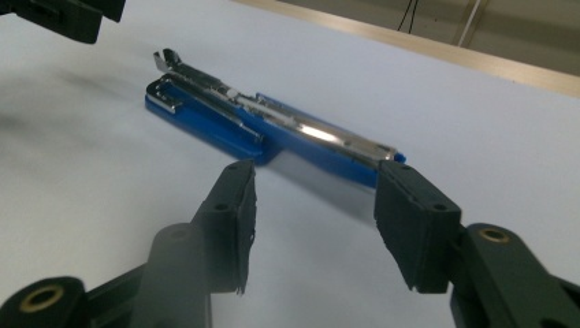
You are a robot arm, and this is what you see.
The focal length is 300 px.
Report the depth value at the point at (417, 70).
Approx. 30.5 cm
Tell me the distance between the point at (428, 104) and the point at (56, 245).
Approx. 28.8 cm
Please determine whether the point at (318, 293) is closer to the camera than the point at (468, 306). Write 1 for yes and 0 for no.
0
which one closer to camera, the point at (56, 245) or the point at (170, 125)?
The point at (56, 245)
Give the depth of the point at (428, 104) relative to the camera.
Approx. 26.2 cm
please estimate depth for the point at (233, 215)
Approx. 7.1 cm
The point at (318, 293) to the point at (233, 215), how far?
Approx. 9.7 cm
